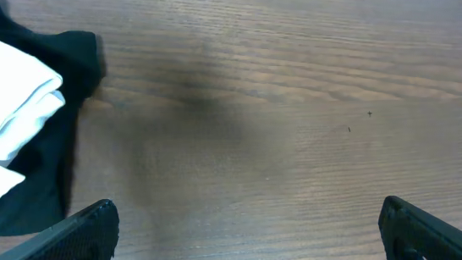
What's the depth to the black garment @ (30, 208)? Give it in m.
0.196
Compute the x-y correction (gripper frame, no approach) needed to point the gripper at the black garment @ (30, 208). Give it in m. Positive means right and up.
-0.153, -0.075
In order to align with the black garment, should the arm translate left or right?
left
